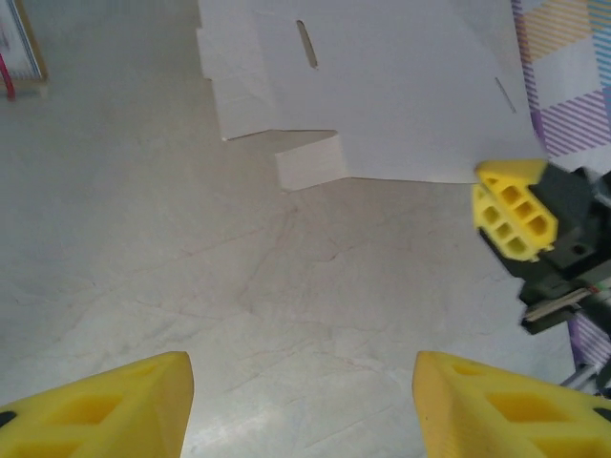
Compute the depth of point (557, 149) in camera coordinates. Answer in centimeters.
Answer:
The camera is 63.6 centimeters from point (557, 149).
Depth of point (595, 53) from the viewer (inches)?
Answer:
The camera is 23.0 inches from point (595, 53).
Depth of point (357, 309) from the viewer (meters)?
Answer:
The depth is 0.336 meters.
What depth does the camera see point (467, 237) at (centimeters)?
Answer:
Its depth is about 44.9 centimeters.
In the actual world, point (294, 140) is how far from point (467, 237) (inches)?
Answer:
Just about 10.1 inches.
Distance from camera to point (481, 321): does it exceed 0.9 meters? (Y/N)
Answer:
N
